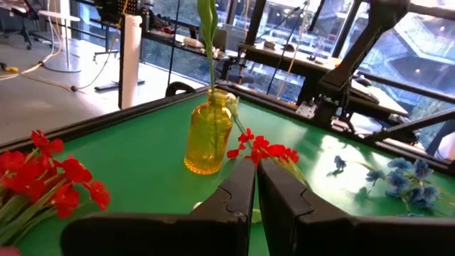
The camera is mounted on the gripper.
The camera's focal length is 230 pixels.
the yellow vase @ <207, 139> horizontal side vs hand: left
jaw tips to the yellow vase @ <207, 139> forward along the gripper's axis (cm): 22.4
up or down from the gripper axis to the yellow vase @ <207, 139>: down
